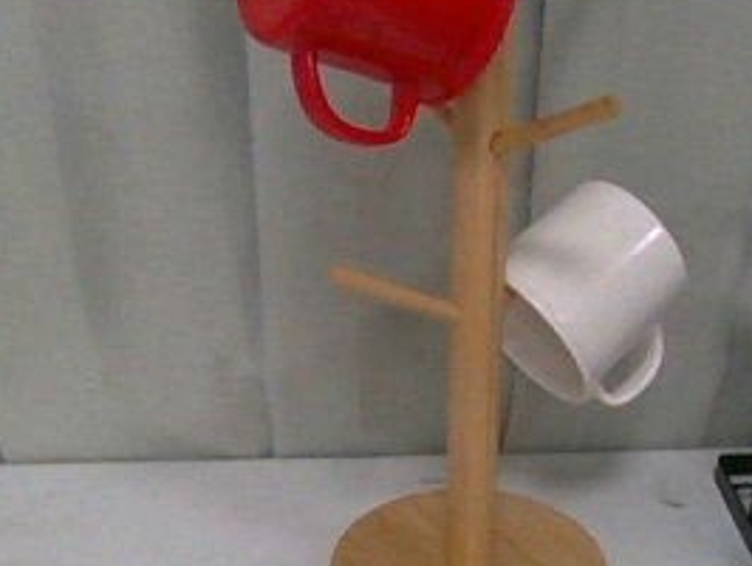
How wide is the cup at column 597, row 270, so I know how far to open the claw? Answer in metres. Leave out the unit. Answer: 0.067
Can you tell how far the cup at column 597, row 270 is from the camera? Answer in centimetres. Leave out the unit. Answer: 44.4
